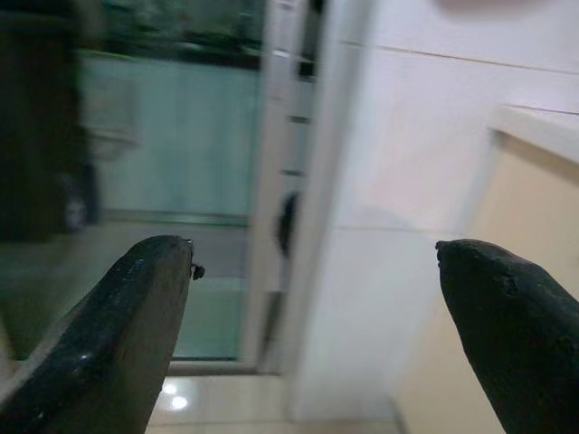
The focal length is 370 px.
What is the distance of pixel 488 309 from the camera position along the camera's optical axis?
78 mm

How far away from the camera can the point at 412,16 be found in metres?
0.469

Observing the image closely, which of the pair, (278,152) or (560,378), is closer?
(560,378)

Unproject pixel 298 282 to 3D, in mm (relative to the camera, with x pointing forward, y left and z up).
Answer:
(771, -18, -146)

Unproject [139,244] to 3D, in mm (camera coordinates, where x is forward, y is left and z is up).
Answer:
(84, 35, -7)

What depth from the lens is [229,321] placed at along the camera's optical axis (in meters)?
0.909

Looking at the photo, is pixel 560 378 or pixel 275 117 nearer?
pixel 560 378

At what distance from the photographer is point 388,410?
841 millimetres

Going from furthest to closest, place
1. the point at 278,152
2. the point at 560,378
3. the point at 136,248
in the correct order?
the point at 278,152, the point at 136,248, the point at 560,378

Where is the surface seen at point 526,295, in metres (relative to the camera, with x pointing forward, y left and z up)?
(0.068, -0.044, -0.015)

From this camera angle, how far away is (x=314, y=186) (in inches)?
27.16

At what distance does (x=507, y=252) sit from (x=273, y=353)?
35.23 inches

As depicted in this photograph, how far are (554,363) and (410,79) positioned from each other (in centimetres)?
49.9

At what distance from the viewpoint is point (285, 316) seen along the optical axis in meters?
0.831

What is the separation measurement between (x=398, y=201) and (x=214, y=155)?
17.29 inches

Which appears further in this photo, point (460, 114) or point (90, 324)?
point (460, 114)

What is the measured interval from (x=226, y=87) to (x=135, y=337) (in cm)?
76.3

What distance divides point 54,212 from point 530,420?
3.103 feet

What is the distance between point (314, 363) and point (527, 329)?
2.509ft

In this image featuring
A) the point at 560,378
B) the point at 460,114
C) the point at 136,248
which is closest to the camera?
the point at 560,378

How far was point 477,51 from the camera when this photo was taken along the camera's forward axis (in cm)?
49.2

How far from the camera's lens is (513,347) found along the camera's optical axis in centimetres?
7.0

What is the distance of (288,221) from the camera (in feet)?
2.536
